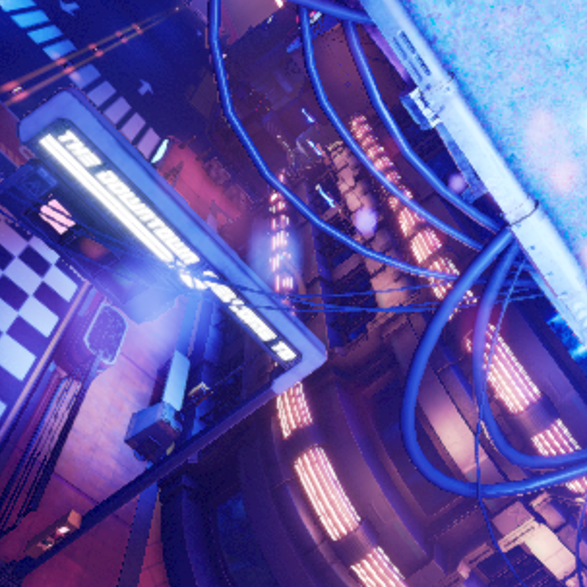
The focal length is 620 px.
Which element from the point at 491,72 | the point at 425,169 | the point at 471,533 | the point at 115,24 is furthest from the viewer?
the point at 115,24

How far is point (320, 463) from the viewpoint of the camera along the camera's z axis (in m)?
14.4

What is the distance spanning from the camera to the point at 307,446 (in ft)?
47.6

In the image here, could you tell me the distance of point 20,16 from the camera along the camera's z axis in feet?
94.5

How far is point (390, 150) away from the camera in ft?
78.4

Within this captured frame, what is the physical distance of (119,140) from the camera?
8360 mm

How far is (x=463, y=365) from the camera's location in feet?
46.6

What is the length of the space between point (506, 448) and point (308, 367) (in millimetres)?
3234

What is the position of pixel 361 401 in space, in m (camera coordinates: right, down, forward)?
(1.75, 2.57, 15.62)

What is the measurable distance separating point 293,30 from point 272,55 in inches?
146

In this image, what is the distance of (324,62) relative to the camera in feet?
132

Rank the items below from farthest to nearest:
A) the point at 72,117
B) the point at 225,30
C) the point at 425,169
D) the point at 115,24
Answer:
1. the point at 225,30
2. the point at 115,24
3. the point at 72,117
4. the point at 425,169

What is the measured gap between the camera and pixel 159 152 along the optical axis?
32767 mm

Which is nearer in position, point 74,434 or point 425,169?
point 425,169

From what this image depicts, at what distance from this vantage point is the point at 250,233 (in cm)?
3048

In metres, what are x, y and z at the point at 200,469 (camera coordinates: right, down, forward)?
(-2.16, 4.36, 17.55)

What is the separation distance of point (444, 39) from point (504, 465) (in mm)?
11541

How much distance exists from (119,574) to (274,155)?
33.6 m

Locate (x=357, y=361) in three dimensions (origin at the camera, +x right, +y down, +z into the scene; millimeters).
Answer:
(1721, 1660, 16208)

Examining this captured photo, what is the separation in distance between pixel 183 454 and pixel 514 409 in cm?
656

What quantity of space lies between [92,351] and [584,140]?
14.6m

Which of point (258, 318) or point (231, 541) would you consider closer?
point (258, 318)
